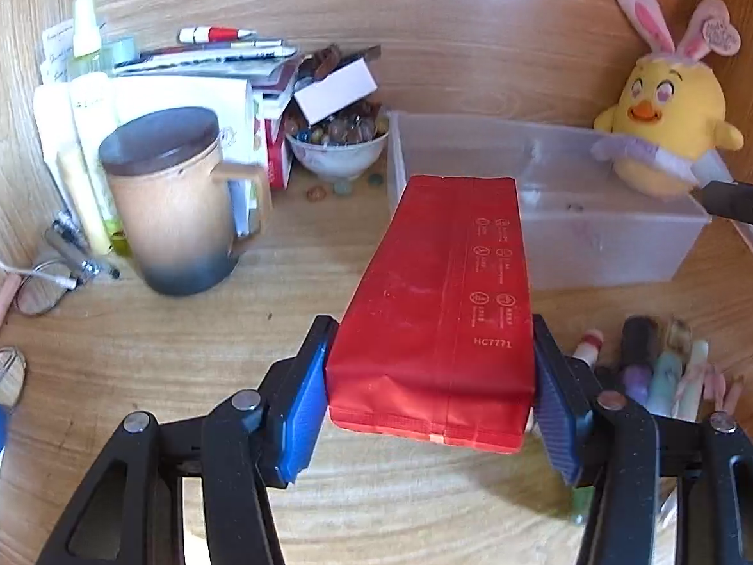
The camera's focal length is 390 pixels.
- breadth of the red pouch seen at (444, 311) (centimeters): 5.2
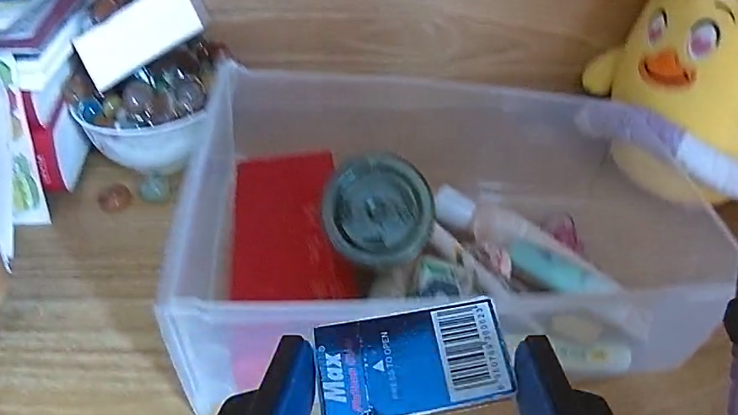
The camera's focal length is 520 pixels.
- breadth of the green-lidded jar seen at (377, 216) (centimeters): 4.0
